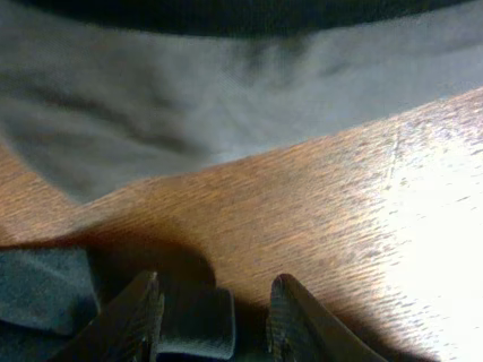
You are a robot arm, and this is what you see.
Left or right of the gripper: the grey garment @ (115,105)?
=> left
Report the depth value at the grey garment @ (115,105). Answer in millimetres. Roughly is fine. Just the number.
=> 83
